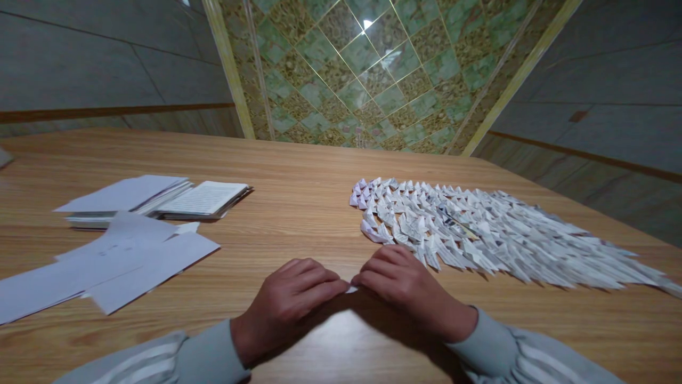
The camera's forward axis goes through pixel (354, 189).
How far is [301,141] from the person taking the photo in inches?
88.47

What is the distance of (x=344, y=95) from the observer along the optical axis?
1.945m

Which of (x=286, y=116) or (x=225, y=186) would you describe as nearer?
(x=225, y=186)

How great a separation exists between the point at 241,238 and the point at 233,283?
102 millimetres

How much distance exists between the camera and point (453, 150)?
7.964 feet

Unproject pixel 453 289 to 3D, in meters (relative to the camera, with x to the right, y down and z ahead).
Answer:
(0.167, 0.223, 0.282)

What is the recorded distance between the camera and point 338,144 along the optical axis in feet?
7.698

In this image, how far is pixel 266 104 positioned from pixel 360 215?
7.411 feet

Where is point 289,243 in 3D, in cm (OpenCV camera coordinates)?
(-12.8, 14.3, 33.4)

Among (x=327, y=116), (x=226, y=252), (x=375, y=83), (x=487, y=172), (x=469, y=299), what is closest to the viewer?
(x=469, y=299)

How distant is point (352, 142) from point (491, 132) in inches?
71.70

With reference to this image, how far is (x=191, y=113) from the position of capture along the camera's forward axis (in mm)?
1426

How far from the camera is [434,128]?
2.198 m

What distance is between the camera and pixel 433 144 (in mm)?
2342

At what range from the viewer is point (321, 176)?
0.622m

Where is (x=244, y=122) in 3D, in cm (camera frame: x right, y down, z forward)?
(-138.1, -112.3, 210.4)

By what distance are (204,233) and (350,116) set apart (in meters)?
2.163

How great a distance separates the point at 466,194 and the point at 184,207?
775 mm

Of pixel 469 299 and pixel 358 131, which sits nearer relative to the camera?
pixel 469 299

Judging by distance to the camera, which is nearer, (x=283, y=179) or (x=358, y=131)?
(x=283, y=179)

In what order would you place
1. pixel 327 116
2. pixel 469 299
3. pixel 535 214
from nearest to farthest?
pixel 469 299 → pixel 535 214 → pixel 327 116

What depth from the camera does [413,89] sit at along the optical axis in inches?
74.95

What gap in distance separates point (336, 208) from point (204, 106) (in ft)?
6.605
